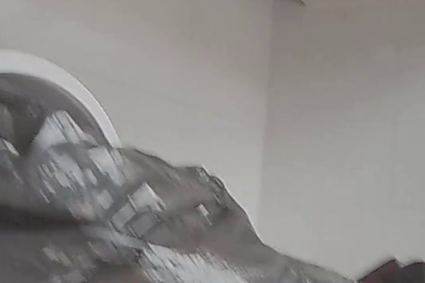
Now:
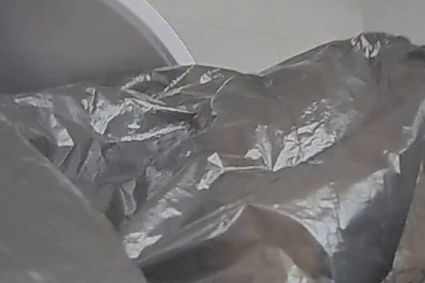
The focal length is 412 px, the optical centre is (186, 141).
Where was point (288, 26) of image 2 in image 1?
[200, 97]
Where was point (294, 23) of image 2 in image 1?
[205, 95]
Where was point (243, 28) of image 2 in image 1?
[161, 93]
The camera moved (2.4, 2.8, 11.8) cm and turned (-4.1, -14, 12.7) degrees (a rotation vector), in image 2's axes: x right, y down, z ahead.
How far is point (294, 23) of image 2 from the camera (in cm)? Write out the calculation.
Match in image 1: (205, 95)
Lens distortion: too large to triangulate
Estimated depth ≈ 79.1 cm
